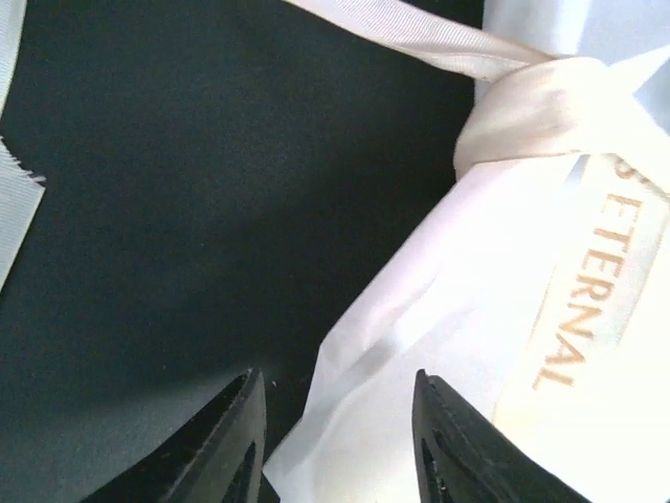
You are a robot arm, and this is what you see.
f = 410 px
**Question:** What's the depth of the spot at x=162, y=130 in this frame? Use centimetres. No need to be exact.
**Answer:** 14 centimetres.

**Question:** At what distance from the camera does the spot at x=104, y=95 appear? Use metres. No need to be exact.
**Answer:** 0.13 metres.

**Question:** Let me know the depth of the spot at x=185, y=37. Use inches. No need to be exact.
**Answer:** 6 inches.

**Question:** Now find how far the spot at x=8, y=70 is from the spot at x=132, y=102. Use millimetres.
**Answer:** 35 millimetres.

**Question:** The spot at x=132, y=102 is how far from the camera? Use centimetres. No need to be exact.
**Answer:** 13 centimetres.

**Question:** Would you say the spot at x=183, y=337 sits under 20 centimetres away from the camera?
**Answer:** Yes.

